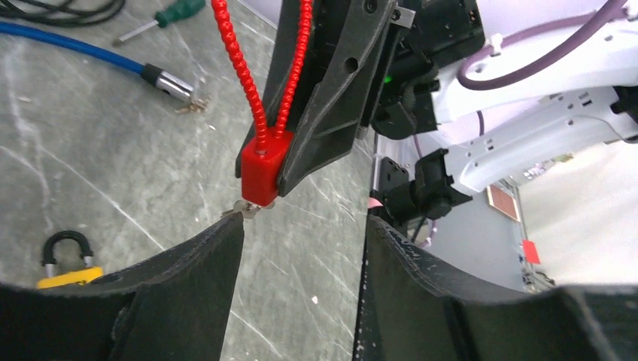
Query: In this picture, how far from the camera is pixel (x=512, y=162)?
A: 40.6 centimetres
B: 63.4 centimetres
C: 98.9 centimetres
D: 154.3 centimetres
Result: A
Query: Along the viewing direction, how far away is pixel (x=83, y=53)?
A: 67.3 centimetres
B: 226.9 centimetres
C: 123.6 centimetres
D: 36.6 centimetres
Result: D
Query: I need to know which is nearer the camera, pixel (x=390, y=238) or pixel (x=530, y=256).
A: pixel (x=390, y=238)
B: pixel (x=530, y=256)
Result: A
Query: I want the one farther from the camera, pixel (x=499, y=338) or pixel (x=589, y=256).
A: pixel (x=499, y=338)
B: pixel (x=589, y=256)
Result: B
